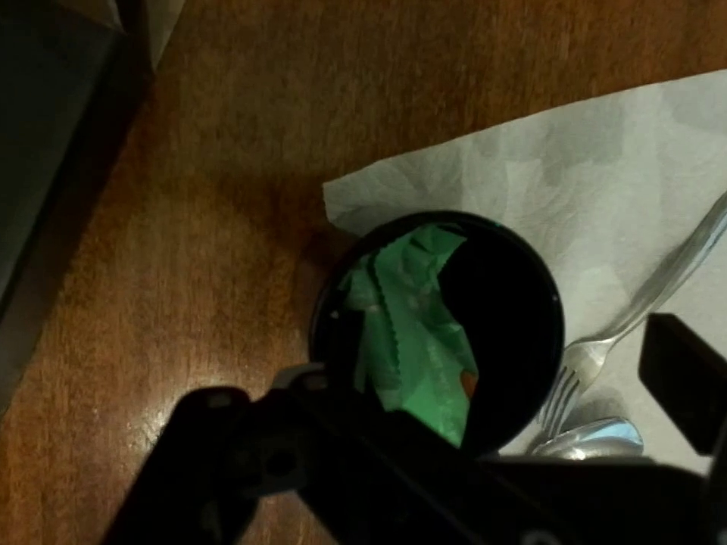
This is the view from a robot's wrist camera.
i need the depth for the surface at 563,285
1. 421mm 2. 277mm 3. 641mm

2.

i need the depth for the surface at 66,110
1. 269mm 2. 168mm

2.

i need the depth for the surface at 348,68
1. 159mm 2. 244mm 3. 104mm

2.

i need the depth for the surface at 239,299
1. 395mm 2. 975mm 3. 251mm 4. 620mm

3.

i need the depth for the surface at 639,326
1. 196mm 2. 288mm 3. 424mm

2.

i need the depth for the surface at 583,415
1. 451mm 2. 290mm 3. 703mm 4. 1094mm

2.

